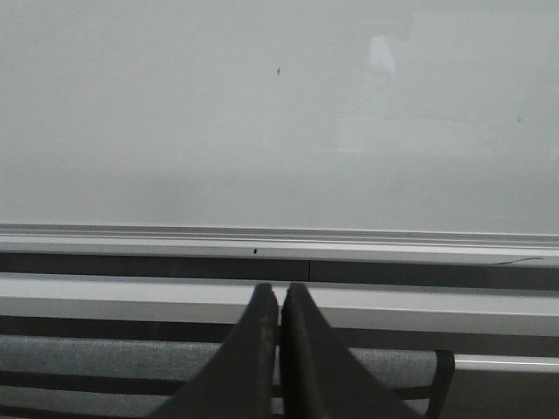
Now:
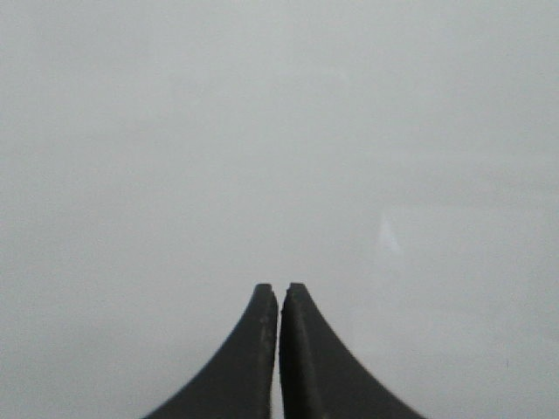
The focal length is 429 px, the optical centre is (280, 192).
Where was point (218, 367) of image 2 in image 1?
on the gripper
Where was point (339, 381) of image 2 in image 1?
on the gripper
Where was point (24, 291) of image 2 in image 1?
out of view
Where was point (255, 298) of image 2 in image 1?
on the gripper
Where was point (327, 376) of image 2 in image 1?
on the gripper
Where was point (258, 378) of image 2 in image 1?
on the gripper
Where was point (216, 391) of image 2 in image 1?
on the gripper
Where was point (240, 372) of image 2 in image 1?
on the gripper
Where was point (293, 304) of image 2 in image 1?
on the gripper
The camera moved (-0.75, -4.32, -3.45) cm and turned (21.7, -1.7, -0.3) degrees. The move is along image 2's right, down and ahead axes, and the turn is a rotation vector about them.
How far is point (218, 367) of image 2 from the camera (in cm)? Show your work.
Same point in image 1: it moves with the camera, so can't triangulate
Depth by eye ≈ 7.4 cm
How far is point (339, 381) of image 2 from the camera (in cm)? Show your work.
Same point in image 1: it moves with the camera, so can't triangulate
Depth by eye ≈ 7.2 cm
